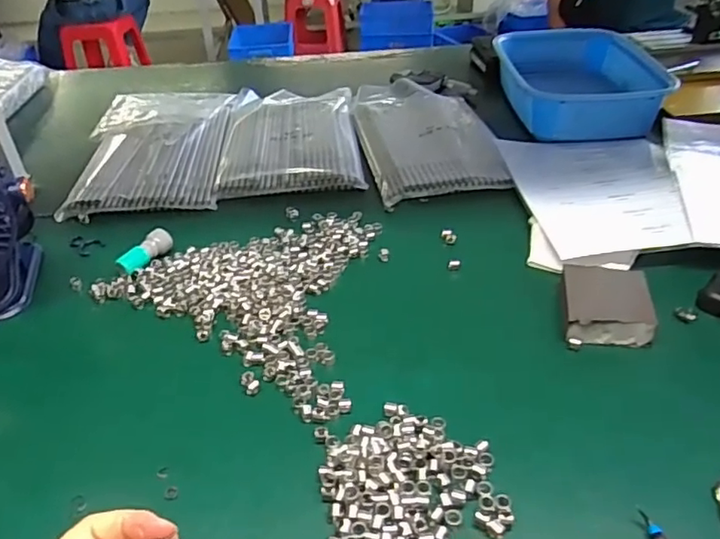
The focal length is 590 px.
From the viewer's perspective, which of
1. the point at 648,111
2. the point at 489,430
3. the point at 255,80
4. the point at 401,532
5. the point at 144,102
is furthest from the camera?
the point at 255,80

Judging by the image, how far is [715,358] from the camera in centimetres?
48.8

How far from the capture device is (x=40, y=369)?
1.643 feet

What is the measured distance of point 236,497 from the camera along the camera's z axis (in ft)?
1.284

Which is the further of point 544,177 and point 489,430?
point 544,177

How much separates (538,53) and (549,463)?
2.599 ft

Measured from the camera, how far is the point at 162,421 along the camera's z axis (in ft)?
1.464

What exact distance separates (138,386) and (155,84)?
830 millimetres

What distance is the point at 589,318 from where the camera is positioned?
1.562 feet

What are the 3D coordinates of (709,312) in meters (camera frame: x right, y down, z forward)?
(0.315, 0.039, 0.528)

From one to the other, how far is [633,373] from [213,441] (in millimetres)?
337

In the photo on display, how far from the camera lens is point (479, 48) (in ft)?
3.462

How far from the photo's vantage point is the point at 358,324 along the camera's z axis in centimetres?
53.9

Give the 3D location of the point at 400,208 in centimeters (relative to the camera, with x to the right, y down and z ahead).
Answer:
(4.7, -7.1, 68.9)

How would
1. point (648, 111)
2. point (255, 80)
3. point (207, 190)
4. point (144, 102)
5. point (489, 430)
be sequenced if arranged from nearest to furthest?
1. point (489, 430)
2. point (207, 190)
3. point (648, 111)
4. point (144, 102)
5. point (255, 80)

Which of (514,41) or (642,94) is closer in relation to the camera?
(642,94)

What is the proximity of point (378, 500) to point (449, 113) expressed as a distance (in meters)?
0.630

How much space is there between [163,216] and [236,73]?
0.559 meters

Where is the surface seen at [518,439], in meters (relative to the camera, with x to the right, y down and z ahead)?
(0.116, 0.124, 0.429)

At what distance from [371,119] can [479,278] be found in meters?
0.380

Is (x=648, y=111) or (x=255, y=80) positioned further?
(x=255, y=80)

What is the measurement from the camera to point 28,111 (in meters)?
1.046

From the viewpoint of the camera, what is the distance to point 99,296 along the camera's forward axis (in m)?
0.568
